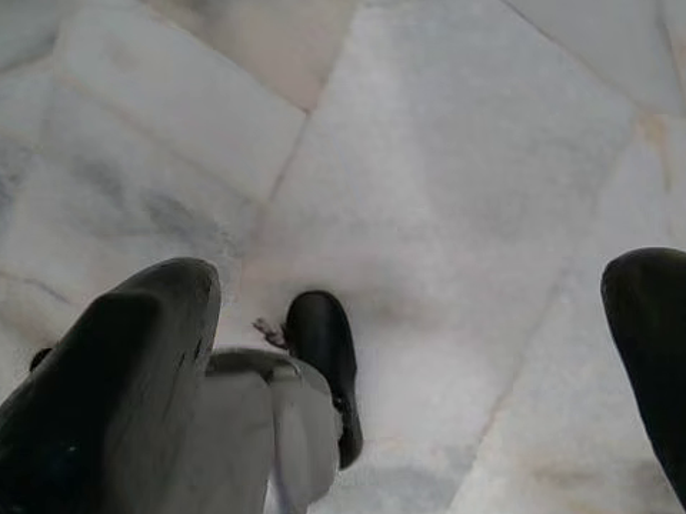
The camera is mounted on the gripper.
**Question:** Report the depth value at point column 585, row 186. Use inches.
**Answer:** Its depth is about 24.6 inches.

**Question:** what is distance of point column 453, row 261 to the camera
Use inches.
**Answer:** Somewhere near 25.0 inches.

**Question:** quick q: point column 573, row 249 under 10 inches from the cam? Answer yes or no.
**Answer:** No

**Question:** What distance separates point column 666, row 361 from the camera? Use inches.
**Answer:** That's 3.2 inches.

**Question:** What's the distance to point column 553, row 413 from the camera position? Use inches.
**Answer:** It's about 24.7 inches away.

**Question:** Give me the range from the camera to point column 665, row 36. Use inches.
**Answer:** Looks like 24.4 inches.

